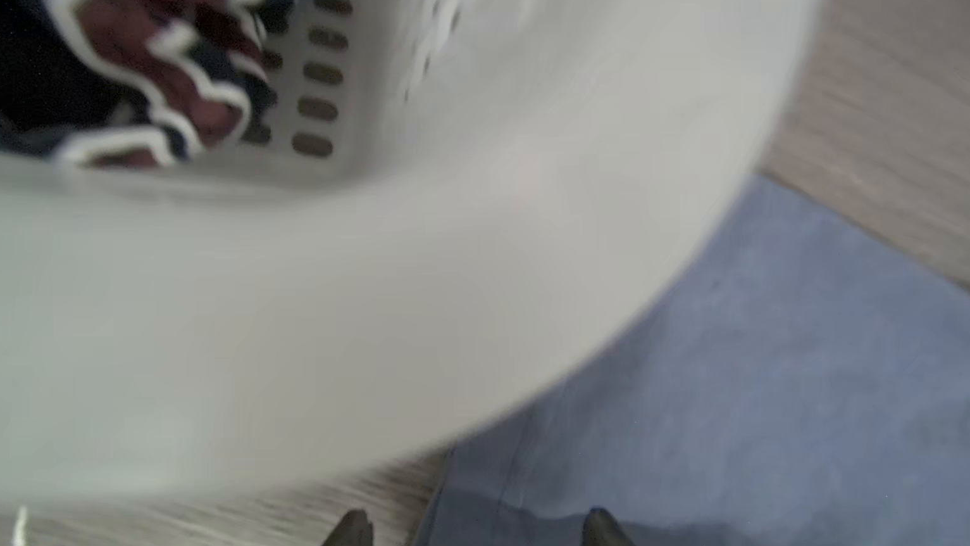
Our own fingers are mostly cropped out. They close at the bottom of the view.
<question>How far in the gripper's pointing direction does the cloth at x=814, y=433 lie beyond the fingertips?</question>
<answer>~4.8 centimetres.</answer>
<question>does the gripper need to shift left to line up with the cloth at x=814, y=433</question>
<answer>Nope.</answer>
